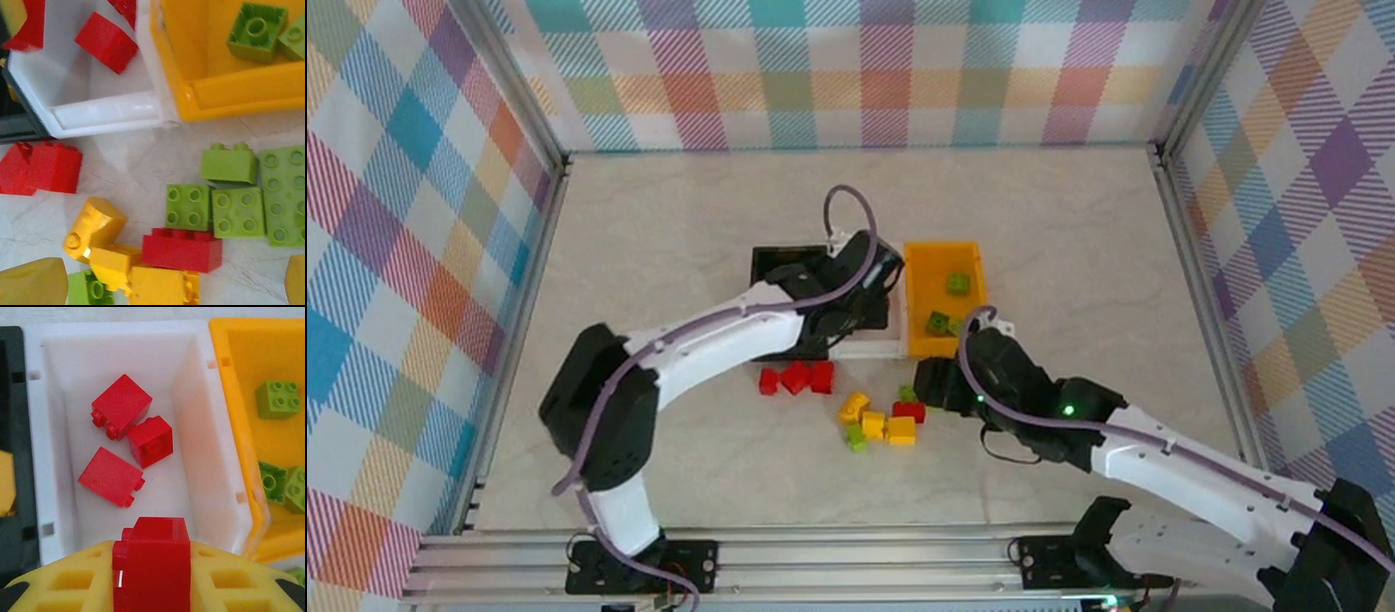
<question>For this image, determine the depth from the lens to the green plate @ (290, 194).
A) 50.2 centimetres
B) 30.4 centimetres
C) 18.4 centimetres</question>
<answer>C</answer>
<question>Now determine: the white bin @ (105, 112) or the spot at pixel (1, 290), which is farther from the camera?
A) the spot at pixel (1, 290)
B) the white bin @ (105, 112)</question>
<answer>B</answer>
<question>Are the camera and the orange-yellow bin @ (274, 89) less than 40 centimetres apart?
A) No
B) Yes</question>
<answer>B</answer>
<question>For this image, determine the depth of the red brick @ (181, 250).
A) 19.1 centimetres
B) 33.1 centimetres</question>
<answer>A</answer>
